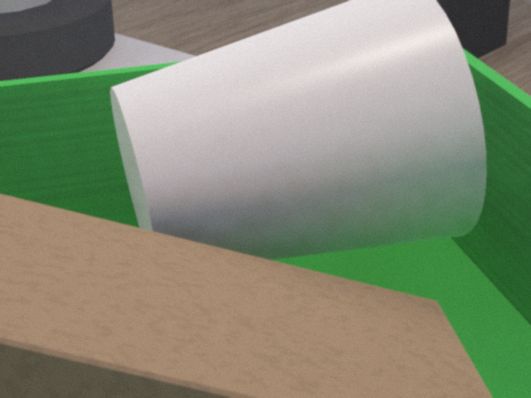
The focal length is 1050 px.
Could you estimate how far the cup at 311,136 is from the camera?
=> Approximately 29cm.
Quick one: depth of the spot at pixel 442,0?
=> 268cm or so.
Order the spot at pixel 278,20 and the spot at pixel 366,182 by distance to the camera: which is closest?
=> The nearer one is the spot at pixel 366,182.
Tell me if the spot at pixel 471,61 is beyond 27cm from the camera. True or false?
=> True
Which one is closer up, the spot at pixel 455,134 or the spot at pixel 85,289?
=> The spot at pixel 85,289 sits closer.
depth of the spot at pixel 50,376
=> It's roughly 18cm from the lens.
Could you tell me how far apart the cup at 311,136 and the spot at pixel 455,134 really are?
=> 4cm or so.
